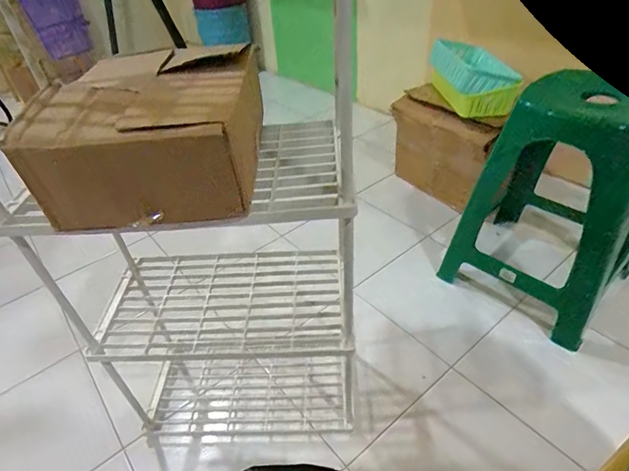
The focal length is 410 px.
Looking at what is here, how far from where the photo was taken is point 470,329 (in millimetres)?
924

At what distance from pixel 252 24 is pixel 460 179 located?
4.841ft

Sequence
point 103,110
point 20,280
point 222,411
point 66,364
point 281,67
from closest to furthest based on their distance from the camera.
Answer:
1. point 103,110
2. point 222,411
3. point 66,364
4. point 20,280
5. point 281,67

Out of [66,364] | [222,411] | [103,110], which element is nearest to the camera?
[103,110]

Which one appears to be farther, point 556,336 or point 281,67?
point 281,67

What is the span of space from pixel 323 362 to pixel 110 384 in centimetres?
44.1

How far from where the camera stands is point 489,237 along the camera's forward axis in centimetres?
113.6

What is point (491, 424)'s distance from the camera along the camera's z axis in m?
0.757

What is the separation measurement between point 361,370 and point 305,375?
12.1 centimetres

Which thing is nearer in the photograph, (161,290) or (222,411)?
(161,290)

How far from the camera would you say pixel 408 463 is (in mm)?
720

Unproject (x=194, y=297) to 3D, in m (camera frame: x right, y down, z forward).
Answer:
(-0.207, 0.108, 0.699)

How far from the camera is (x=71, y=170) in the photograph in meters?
0.378

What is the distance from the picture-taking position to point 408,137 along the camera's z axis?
127.7cm

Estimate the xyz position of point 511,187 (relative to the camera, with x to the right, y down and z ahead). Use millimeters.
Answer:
(517, -125, 1086)

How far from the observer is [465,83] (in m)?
1.020

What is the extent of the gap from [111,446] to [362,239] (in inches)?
35.79

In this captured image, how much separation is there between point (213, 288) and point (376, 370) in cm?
39.6

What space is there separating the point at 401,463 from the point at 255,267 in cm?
43.2

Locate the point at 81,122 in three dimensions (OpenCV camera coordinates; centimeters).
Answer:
(-22.0, -10.7, 38.1)

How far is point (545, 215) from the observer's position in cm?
113.7

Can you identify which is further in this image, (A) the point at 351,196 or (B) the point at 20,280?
(B) the point at 20,280

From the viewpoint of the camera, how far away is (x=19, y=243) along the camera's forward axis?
46.7 cm
